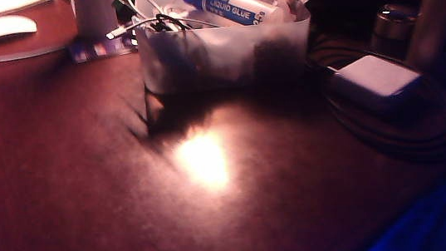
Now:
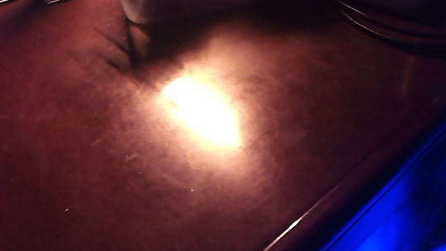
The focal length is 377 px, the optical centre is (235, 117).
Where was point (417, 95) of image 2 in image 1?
[381, 193]
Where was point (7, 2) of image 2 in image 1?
[39, 56]
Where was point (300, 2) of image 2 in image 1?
[294, 88]
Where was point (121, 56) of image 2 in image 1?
[140, 126]
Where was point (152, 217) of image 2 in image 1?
out of view
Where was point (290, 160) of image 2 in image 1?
[275, 243]
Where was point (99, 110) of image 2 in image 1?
[120, 179]
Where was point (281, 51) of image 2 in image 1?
[275, 136]
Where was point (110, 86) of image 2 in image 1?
[130, 154]
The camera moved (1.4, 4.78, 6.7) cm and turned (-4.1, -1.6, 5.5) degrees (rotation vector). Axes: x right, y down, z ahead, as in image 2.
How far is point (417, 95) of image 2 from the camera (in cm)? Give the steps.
Match in image 1: (381, 193)
Lens distortion: small
With the camera's turn undone = (381, 193) rotated by (4.1, 1.6, -5.5) degrees = (397, 151)
Shift in y = 151 − 95 = 56 px
Pixels from centre = 151 − 117 = 34 px
Depth = (focal length × move down − pixels from centre × move ahead) ÷ shift = (377 × 4.78 − 34 × 6.7) ÷ 56 = (1802.06 − 227.8) ÷ 56 = 1574.26 ÷ 56 = 28.1 cm
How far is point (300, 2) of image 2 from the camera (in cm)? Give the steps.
Match in image 1: (294, 88)
Lens distortion: small
With the camera's turn undone = (294, 88) rotated by (4.1, 1.6, -5.5) degrees = (301, 54)
Shift in y = 54 − 2 = 52 px
Pixels from centre = 54 − 117 = -63 px
Depth = (focal length × move down − pixels from centre × move ahead) ÷ shift = (377 × 4.78 − (-63) × 6.7) ÷ 52 = (1802.06 − (-422.1)) ÷ 52 = 2224.16 ÷ 52 = 42.8 cm
